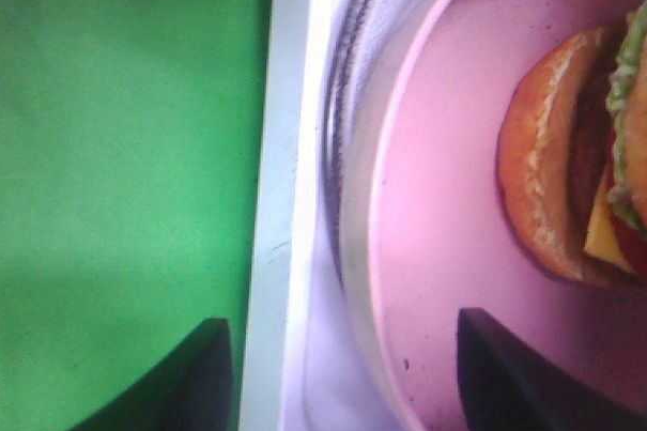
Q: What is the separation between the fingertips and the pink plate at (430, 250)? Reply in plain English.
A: Looks like 0.090 m.
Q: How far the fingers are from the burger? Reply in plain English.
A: 0.137 m, roughly.
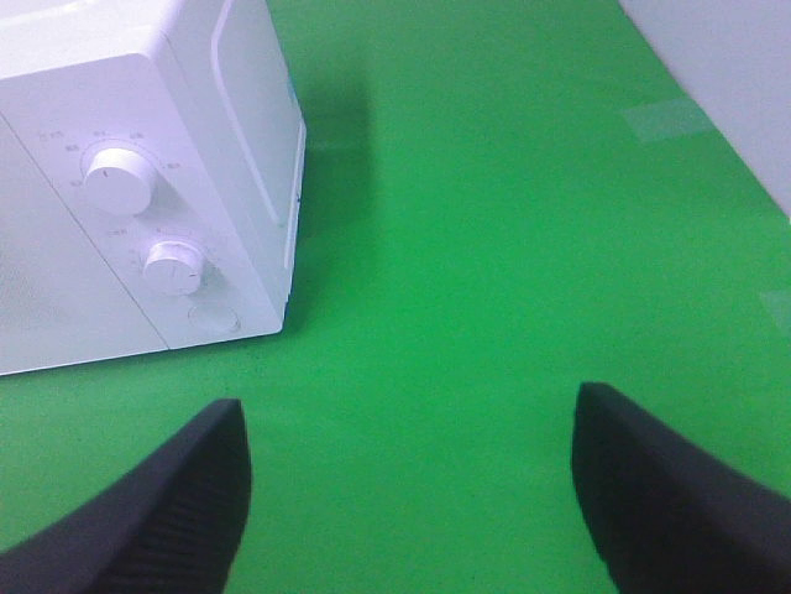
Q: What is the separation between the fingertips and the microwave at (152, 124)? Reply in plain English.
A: Looks like 0.276 m.
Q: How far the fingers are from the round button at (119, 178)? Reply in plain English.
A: 0.283 m, roughly.
